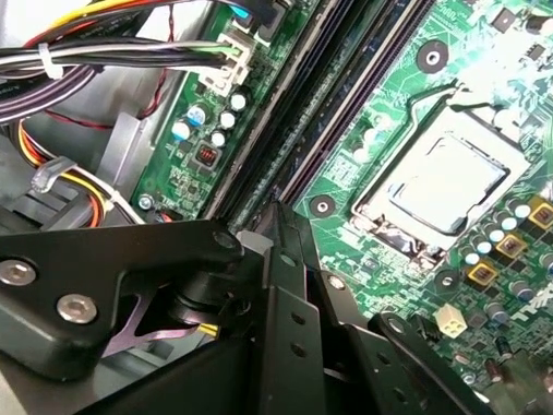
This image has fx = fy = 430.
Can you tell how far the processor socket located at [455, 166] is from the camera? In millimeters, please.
181 mm
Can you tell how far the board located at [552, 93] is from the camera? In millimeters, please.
167 mm
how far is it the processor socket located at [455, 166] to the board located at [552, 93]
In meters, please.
0.04 m
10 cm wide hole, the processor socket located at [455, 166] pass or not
yes
